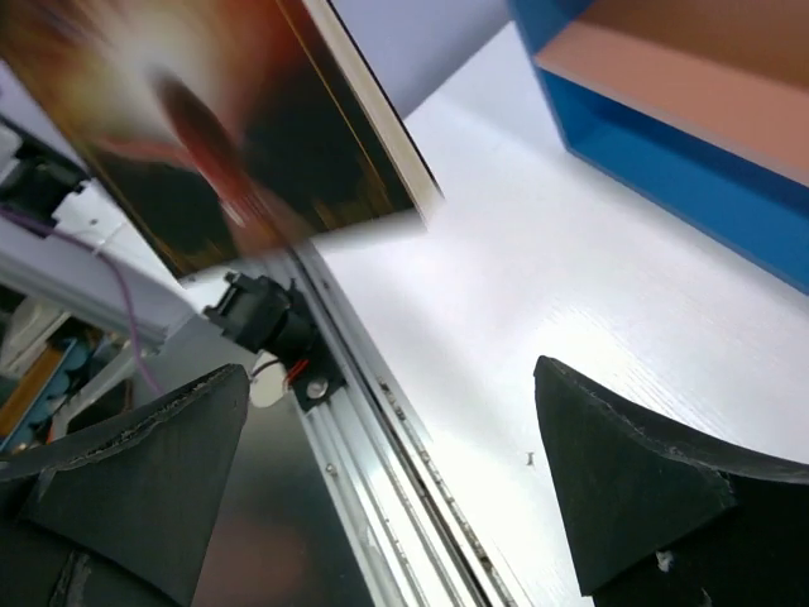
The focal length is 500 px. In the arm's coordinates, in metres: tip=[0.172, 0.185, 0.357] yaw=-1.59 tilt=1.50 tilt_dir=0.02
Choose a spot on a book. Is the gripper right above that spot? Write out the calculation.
Book: pixel (237, 125)
Going straight down, the gripper lands at: (611, 548)
Gap right in the picture ≈ -0.030 m
Gap up in the picture ≈ 0.076 m
Picture right, in the arm's axes = (cos(yaw), sin(yaw)) = (cos(-1.59), sin(-1.59)) = (-0.019, -1.000)
Picture up, in the arm's axes = (-sin(yaw), cos(yaw)) = (1.000, -0.019)
Move = gap right · picture right + gap up · picture up = -0.030 · (-0.019, -1.000) + 0.076 · (1.000, -0.019) = (0.077, 0.029) m
Target = tip + move = (0.172, 0.185) + (0.077, 0.029) = (0.249, 0.214) m
Length of the move = √(0.077² + 0.029²) = 0.082 m
Lined up (within 0.02 m)? 0.082 ≥ 0.02, so no
